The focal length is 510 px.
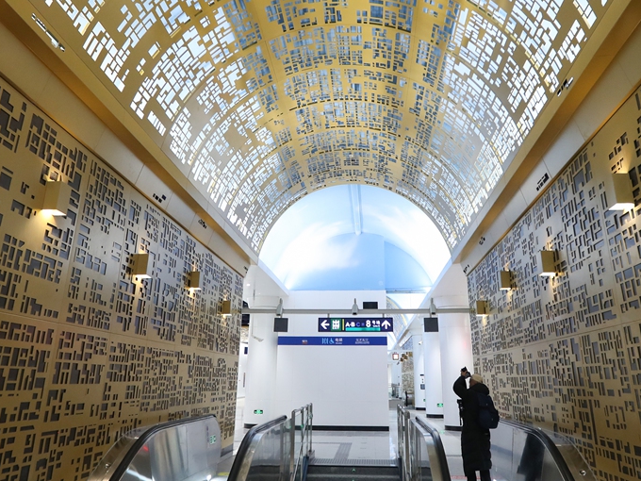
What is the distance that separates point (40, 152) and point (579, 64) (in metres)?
6.26

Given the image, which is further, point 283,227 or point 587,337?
point 283,227

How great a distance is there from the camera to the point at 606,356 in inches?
223

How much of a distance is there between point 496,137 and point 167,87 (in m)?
5.93

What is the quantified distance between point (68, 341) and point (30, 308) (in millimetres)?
860

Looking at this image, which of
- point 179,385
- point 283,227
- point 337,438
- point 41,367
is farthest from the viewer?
point 283,227

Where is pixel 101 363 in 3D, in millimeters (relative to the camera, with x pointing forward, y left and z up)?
(7288, 2988, -1666)

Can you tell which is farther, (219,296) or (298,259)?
(298,259)

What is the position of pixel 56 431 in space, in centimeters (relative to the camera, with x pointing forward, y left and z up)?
(617, 301, -217)

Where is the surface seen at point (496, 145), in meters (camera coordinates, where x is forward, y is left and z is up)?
(9.43, -3.38, 1.83)

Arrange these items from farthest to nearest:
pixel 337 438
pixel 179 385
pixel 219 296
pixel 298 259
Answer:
pixel 298 259 → pixel 337 438 → pixel 219 296 → pixel 179 385

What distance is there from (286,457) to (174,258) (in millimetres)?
4505

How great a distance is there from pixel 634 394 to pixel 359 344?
15.6 m

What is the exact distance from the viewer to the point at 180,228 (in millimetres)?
10587

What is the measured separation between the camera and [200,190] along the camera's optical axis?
1089cm

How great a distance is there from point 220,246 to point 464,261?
6975 millimetres

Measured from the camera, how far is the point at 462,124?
10.5 meters

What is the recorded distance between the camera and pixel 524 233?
8973mm

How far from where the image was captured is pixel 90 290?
7.09m

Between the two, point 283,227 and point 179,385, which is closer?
point 179,385

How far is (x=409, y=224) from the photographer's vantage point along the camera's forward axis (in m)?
25.9

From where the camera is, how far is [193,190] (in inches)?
406

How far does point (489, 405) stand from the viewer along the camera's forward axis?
6.96 m
